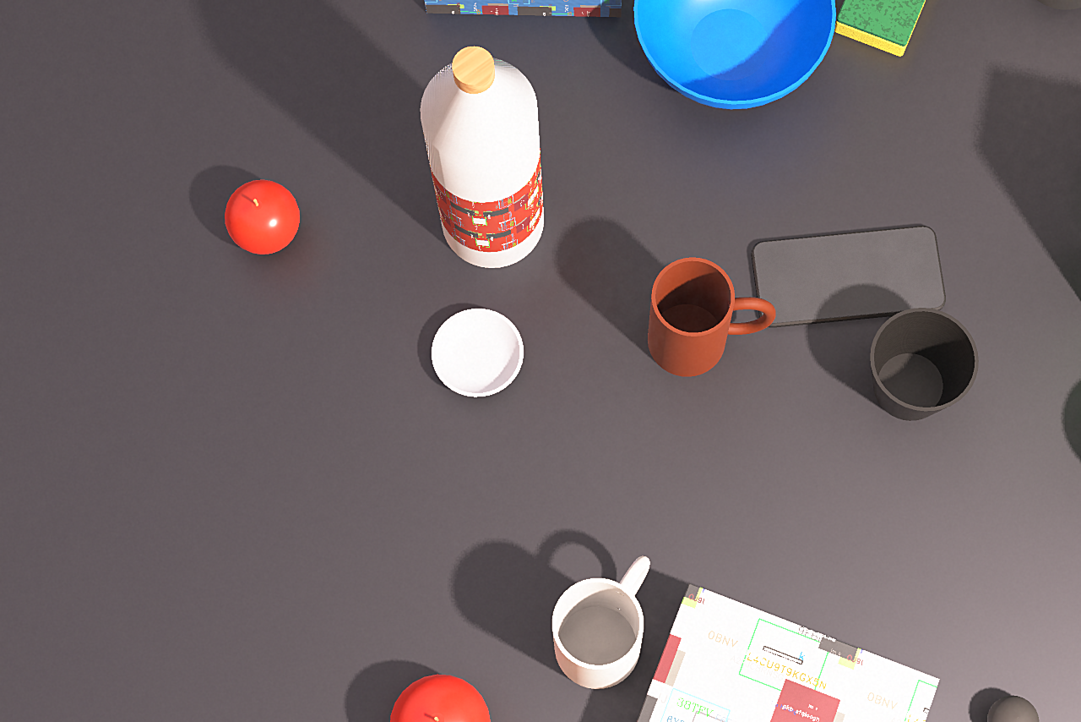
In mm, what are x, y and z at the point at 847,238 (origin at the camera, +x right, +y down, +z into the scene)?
(260, -104, 1719)

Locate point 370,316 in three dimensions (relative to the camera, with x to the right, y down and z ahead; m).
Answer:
(-0.144, -0.038, 1.718)

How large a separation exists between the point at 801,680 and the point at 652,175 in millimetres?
459

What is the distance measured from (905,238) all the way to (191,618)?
675 mm

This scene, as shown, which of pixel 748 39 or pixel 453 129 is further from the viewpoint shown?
pixel 748 39

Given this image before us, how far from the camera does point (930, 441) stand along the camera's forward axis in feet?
5.498

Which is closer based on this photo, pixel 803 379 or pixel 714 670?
pixel 714 670

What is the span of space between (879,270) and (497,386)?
0.337 m

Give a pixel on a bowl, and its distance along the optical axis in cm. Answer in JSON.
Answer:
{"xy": [477, 352], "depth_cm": 170.2}

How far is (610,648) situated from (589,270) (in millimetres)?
323

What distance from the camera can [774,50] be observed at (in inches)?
69.83

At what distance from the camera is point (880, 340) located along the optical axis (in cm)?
163.3

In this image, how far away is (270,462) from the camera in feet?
5.524

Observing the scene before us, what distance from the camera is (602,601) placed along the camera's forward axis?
5.299 feet

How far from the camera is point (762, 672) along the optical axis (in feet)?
5.140

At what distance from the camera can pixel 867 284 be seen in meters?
1.707

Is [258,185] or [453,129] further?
[258,185]

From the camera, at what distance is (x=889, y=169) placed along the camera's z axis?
1.745m
